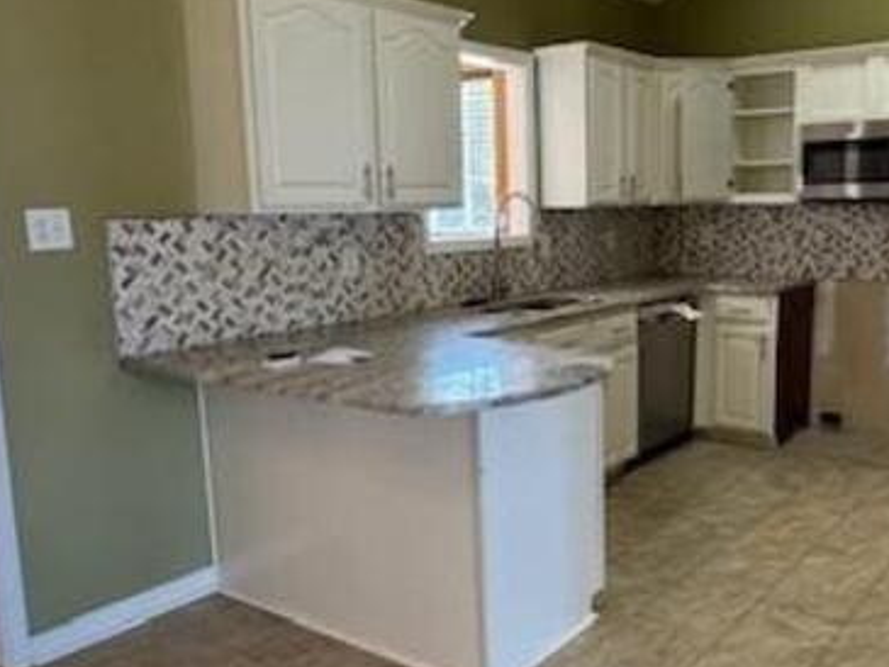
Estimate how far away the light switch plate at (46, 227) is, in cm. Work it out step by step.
Opposite edges: (25, 230), (73, 230)
True span ~ 14.9 cm
Apparent span = 73 - 25 = 48 px
Focal length ~ 880 px
Depth = focal length * true span / apparent span = 880 * 14.9 / 48 = 273.2 cm
